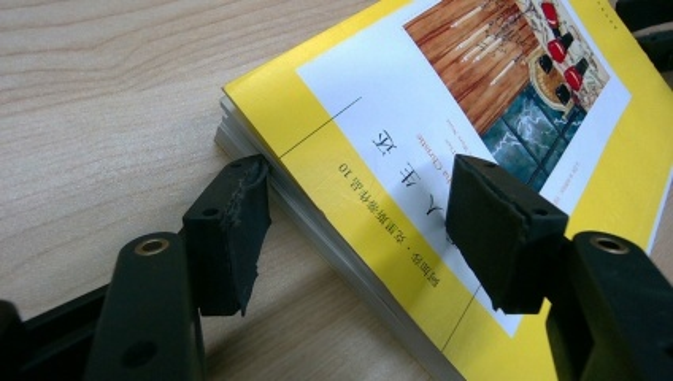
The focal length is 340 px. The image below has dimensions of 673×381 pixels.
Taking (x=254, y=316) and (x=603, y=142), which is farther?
(x=603, y=142)

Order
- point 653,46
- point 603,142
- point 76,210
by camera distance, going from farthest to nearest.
point 653,46 → point 603,142 → point 76,210

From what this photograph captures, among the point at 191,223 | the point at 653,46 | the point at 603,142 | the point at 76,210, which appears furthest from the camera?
the point at 653,46

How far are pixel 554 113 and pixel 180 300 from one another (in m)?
0.16

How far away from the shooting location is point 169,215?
0.10 metres

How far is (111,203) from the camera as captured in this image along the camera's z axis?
0.09m

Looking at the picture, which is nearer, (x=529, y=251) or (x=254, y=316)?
(x=529, y=251)

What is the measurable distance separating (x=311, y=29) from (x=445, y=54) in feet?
0.19

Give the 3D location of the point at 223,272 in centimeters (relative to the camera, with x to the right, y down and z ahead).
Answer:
(-2.3, 1.7, 6.9)

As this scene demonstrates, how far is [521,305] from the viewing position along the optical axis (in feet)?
0.24

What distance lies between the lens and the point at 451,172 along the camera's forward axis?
106mm

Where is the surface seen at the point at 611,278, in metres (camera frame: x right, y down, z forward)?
(0.046, 0.015, 0.057)

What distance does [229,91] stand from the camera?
79 millimetres

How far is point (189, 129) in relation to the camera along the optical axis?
0.11 m

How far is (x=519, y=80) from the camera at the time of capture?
0.14 metres

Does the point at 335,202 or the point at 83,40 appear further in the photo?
the point at 83,40

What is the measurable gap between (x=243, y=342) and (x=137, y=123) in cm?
7.2

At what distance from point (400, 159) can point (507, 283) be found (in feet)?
0.14

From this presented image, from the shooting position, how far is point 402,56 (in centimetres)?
10.7

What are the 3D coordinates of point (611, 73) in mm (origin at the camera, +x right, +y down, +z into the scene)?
(143, -60, 176)

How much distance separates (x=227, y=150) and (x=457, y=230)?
0.239ft

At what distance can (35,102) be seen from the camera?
0.312 ft

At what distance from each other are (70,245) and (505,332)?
120 mm
